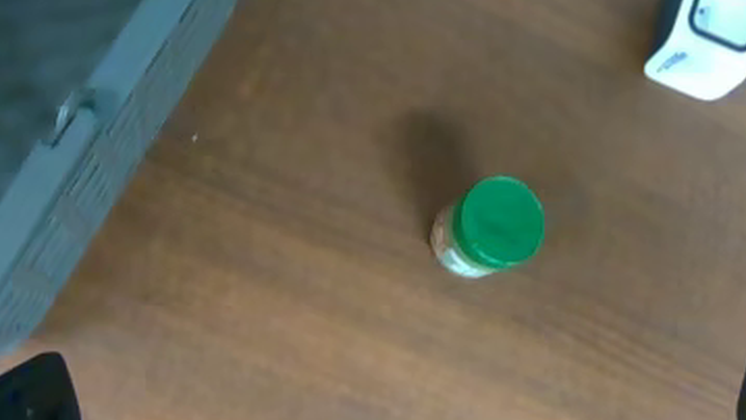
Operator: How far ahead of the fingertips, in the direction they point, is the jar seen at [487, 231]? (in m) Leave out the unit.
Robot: 0.344
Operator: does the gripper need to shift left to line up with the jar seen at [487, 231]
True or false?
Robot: False
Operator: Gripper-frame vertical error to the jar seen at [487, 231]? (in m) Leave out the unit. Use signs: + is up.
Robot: -0.197
